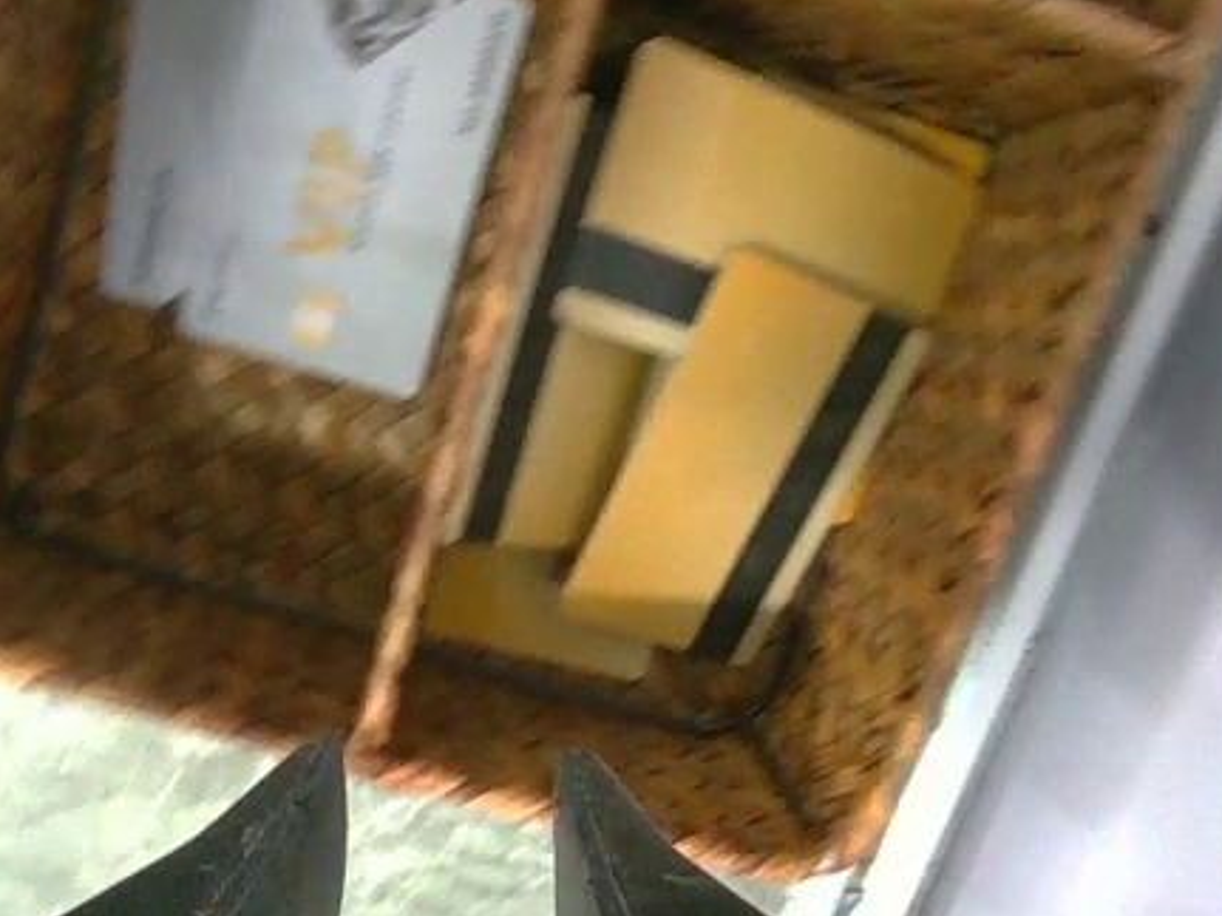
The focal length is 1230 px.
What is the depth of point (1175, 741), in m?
0.273
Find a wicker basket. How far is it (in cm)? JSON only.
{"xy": [146, 511], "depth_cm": 28.2}
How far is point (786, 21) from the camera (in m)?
0.236
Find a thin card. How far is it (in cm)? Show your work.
Position in the image: (389, 43)
Edge pixels: (222, 113), (480, 190)
Span in pixels = √((480 − 222)² + (190 − 113)²) = 269 px
Real span ≈ 5.6 cm
Distance = focal length × real span ÷ span in pixels = 1230 × 5.6 ÷ 269 = 25.6 cm
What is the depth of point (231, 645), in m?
0.258
